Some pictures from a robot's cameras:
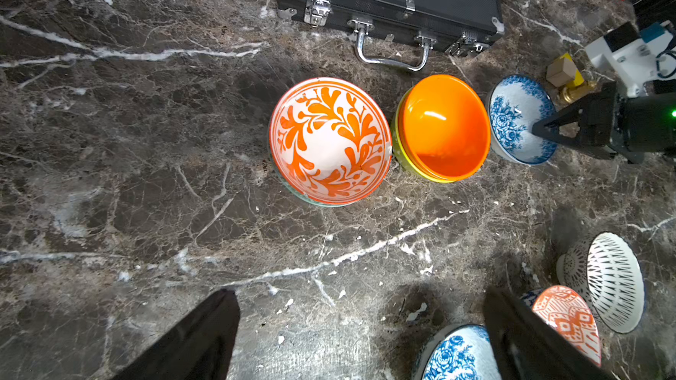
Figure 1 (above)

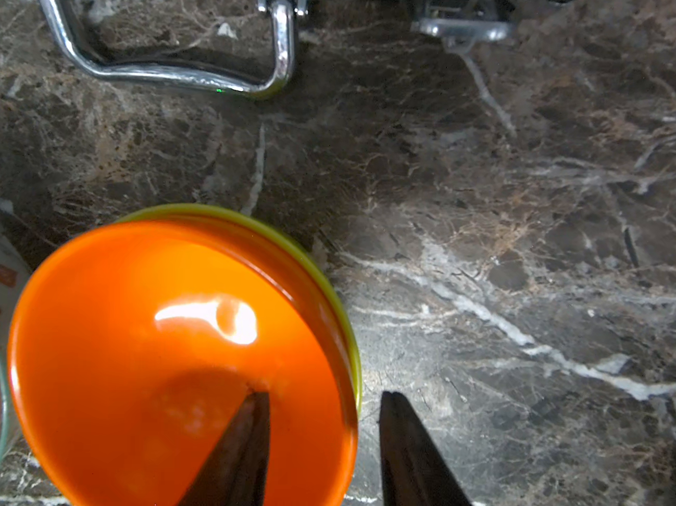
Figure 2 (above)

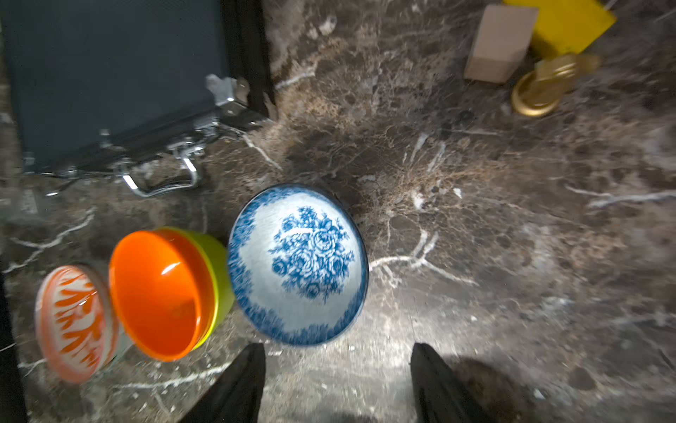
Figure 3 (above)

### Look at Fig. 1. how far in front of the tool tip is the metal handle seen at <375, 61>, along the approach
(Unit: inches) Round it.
~11 in.

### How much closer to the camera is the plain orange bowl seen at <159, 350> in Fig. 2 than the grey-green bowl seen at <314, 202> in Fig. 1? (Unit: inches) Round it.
3 in.

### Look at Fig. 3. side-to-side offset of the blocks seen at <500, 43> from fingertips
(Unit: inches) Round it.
Right 4 in.

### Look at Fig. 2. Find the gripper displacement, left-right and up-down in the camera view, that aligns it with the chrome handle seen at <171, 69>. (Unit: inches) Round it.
Left 3 in, then up 3 in.

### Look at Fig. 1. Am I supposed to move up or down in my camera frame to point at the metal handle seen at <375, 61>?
Up.

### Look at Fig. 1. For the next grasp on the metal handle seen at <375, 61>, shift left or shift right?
Right.

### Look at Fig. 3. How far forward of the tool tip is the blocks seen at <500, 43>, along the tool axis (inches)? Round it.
~5 in.

